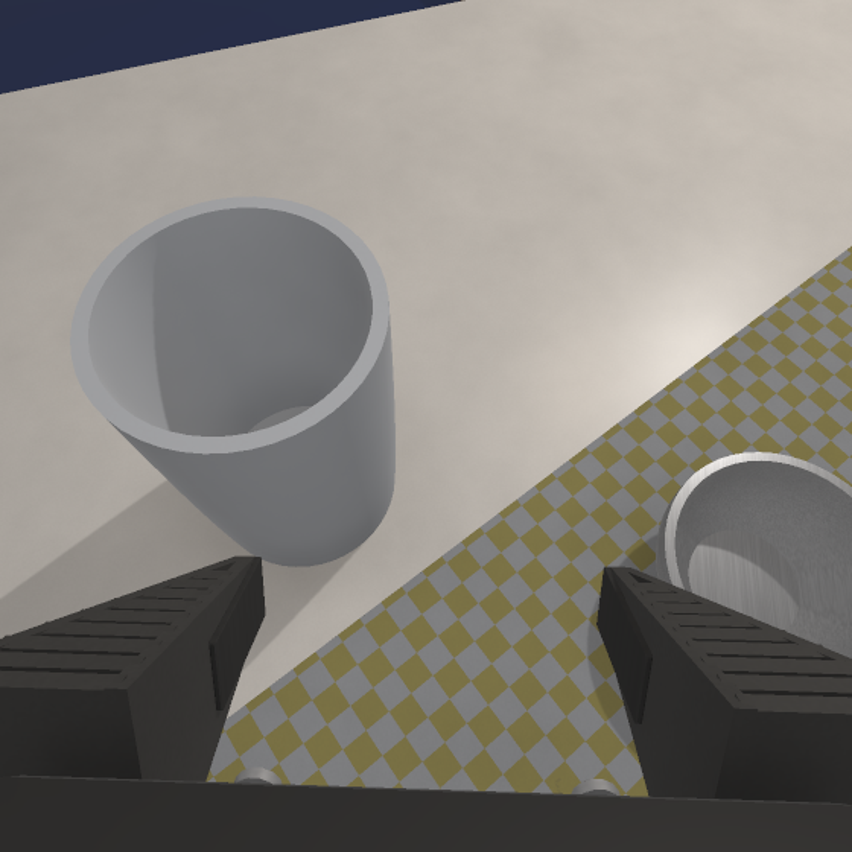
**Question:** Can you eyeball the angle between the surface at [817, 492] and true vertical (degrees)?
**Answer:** 8

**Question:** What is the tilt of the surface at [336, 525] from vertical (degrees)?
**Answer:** 1

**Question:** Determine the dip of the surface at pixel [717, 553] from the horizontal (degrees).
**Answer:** 0

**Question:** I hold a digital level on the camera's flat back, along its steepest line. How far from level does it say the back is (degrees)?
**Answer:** 26

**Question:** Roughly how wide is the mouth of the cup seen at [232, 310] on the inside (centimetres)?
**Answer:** 7

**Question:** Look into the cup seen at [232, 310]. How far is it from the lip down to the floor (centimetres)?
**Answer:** 11

